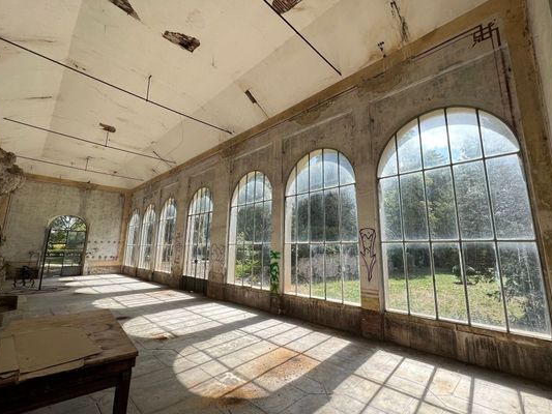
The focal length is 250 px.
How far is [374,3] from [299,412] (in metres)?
6.03

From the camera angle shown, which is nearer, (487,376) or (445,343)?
(487,376)

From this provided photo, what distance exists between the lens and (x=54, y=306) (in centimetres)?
681

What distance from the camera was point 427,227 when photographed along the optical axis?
428 centimetres

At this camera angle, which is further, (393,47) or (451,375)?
(393,47)

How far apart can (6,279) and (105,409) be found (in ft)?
49.5

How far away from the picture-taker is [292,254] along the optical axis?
642 centimetres

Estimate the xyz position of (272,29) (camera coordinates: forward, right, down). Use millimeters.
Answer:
(5109, -55, -3581)

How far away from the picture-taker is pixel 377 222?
4771mm

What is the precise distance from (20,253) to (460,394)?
59.7 ft

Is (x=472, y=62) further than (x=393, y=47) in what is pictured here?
No

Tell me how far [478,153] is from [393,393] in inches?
143

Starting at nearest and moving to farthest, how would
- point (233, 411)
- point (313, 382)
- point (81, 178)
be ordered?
point (233, 411)
point (313, 382)
point (81, 178)

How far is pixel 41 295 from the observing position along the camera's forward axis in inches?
334

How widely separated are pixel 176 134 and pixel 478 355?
10100 mm

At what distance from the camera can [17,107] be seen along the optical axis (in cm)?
741

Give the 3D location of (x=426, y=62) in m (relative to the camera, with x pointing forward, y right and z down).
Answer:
(4.48, 2.69, -2.59)

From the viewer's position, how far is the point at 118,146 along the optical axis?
1075cm

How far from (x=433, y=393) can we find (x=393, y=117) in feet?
14.2

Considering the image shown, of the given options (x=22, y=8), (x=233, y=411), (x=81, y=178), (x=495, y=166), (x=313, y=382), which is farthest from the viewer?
(x=81, y=178)

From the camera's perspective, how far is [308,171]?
642 cm

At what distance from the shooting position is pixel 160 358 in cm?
367

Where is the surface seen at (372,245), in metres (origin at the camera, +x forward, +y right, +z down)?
(4.73, 1.82, 0.73)
